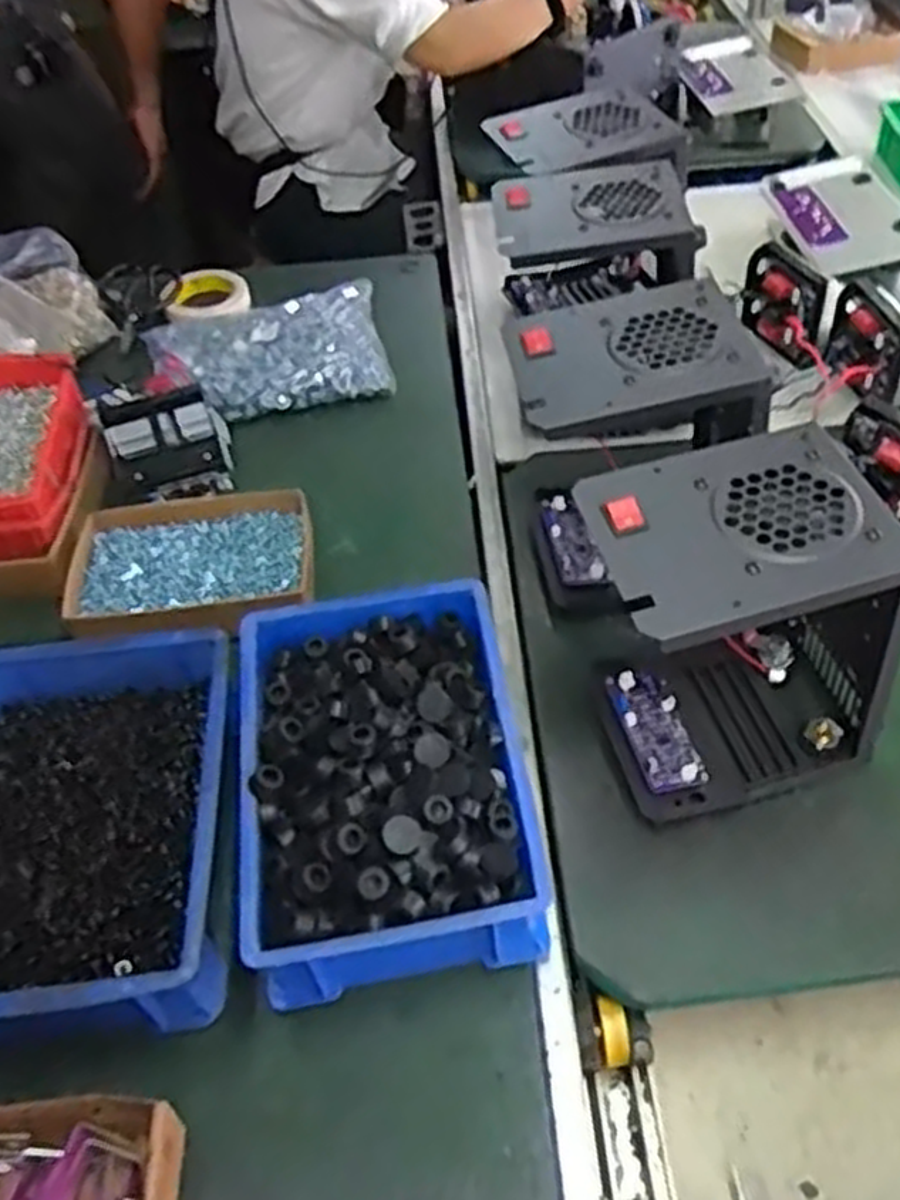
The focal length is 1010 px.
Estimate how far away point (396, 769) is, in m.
0.702
